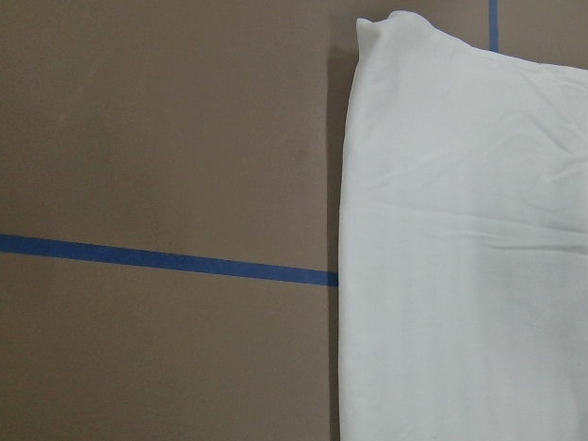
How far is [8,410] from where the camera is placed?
233 millimetres

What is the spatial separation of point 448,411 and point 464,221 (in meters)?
0.14

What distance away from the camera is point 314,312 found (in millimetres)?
294

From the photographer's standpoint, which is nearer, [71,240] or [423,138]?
[71,240]

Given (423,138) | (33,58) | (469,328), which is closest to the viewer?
(33,58)

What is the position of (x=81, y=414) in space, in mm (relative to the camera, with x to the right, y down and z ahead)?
(-118, 108, 243)

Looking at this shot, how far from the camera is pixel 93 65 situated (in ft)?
0.91

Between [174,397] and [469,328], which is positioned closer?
[174,397]

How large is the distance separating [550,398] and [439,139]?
21.9 cm

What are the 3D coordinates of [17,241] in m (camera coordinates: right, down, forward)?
(-0.157, 0.012, 0.248)

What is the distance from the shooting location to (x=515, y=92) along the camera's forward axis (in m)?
0.38

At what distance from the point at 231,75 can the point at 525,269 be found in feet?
0.89

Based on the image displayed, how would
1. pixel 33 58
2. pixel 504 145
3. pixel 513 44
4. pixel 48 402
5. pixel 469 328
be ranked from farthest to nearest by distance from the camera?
1. pixel 513 44
2. pixel 504 145
3. pixel 469 328
4. pixel 33 58
5. pixel 48 402

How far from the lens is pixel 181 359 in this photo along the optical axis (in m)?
0.26

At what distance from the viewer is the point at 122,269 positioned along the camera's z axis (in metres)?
0.26

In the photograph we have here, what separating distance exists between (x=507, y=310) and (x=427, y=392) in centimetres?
9.2

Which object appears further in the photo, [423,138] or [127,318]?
[423,138]

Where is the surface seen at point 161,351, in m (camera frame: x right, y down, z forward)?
(-0.079, 0.078, 0.261)

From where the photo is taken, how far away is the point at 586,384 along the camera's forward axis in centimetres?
35.1

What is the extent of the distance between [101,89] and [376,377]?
0.844 feet

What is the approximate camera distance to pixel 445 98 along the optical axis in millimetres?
362

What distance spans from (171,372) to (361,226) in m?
0.16

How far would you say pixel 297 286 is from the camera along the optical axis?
0.29 m
